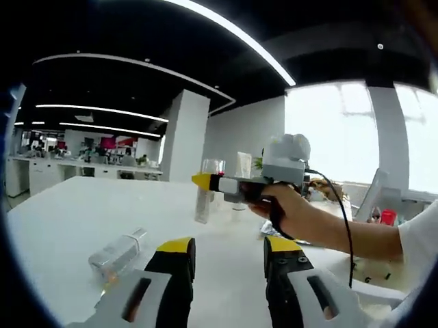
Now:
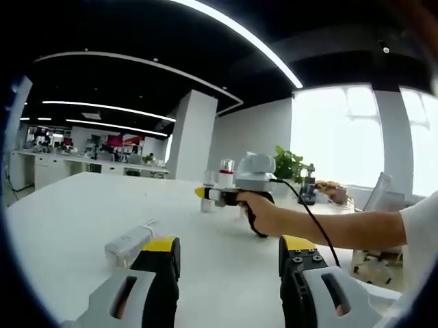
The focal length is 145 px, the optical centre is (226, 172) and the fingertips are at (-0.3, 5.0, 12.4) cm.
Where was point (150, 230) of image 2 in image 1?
[135, 239]
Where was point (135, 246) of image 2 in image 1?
[118, 258]
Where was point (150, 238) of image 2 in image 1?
[136, 248]
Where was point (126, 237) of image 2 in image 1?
[109, 248]
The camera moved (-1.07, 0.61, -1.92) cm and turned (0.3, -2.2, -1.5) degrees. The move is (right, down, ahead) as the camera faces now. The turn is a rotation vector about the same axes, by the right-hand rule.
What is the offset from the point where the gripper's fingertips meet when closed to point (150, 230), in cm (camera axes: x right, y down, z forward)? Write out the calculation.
Match in image 1: (135, 239)
Lens distortion: too large to triangulate
Depth by eye ≈ 18.3 cm
Right of the camera ≈ -11.3 cm
Down from the camera ≈ 8.6 cm
From the fingertips = (right, down, depth) - fingertips = (-11.3, 8.6, 18.3) - (-0.3, 5.0, 12.4) = (-11.0, 3.6, 5.9) cm
Would the fingertips close on that exact spot? no
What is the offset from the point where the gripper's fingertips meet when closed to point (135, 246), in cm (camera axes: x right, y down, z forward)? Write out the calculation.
Match in image 1: (118, 258)
Lens distortion: too large to triangulate
Depth by eye ≈ 13.2 cm
Right of the camera ≈ -10.9 cm
Down from the camera ≈ 8.8 cm
From the fingertips = (right, down, depth) - fingertips = (-10.9, 8.8, 13.2) - (-0.3, 5.0, 12.4) = (-10.6, 3.8, 0.8) cm
Would the fingertips close on that exact spot? no
